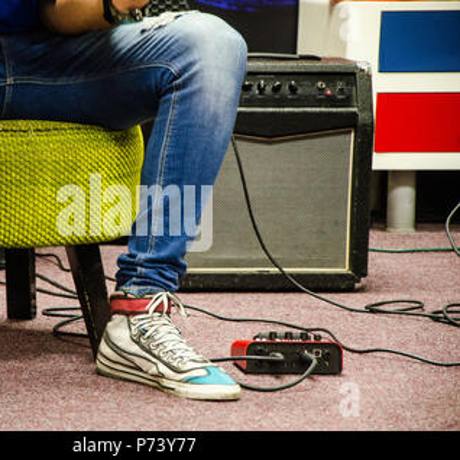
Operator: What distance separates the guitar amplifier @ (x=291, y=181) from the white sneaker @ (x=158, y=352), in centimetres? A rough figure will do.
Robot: 102
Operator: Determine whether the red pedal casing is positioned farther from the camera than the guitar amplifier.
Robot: no
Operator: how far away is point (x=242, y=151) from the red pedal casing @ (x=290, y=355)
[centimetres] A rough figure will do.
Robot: 89
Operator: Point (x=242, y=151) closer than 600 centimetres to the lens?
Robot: yes
